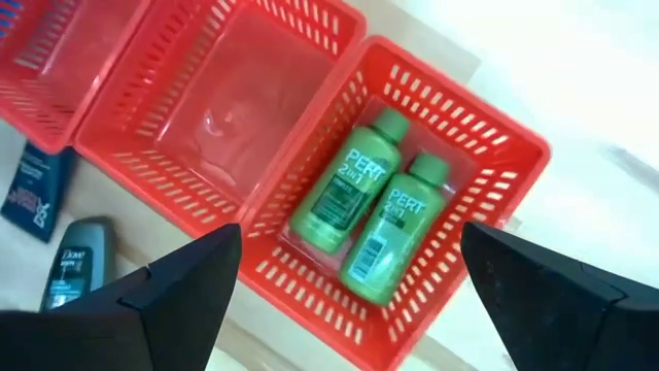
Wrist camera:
Prompt: For the blue tube located at [42, 178] to have a larger x coordinate than the green Pert bottle located at [327, 214], which way must the x-axis increase across the image: left or right?
Response: Left.

Prompt: If a spotlight sweeping sideways lit the blue tube located at [42, 178] first and then the green Pert bottle located at [327, 214], which way was it moving, right or left?
Response: Right.

